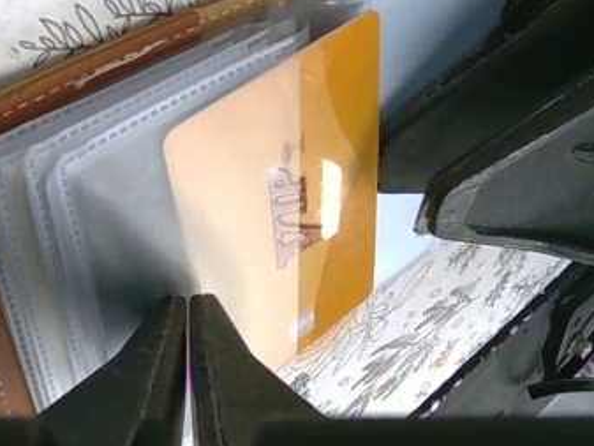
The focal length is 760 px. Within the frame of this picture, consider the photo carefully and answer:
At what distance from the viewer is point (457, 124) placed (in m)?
0.18

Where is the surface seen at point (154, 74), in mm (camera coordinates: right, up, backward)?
(-24, 25, -124)

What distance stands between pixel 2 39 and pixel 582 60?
0.14 metres

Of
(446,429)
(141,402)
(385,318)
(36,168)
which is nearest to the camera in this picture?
(446,429)

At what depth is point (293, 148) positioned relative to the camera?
6.06 inches

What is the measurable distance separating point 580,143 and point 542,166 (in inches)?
0.40

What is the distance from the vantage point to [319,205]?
6.70 inches

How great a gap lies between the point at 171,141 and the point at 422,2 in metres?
0.07

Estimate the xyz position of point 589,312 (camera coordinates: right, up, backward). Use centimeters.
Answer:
(14.5, -4.5, -40.2)

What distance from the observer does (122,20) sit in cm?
12.3

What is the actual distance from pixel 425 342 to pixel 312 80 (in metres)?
0.17

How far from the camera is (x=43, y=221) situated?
0.381ft

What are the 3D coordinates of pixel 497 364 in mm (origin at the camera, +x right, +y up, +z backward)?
(92, -65, -368)

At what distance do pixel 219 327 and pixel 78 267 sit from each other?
27mm

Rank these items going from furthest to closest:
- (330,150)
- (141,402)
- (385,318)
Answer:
(385,318)
(330,150)
(141,402)

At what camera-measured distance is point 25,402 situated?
13.6 cm

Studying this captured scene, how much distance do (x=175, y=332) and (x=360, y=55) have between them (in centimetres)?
7.0

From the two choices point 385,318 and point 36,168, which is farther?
point 385,318

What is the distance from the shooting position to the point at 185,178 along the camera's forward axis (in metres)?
0.13

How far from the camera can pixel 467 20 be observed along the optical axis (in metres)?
0.19

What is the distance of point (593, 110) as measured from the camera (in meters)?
0.16

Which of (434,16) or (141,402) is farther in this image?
(434,16)

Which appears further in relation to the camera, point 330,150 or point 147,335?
point 330,150
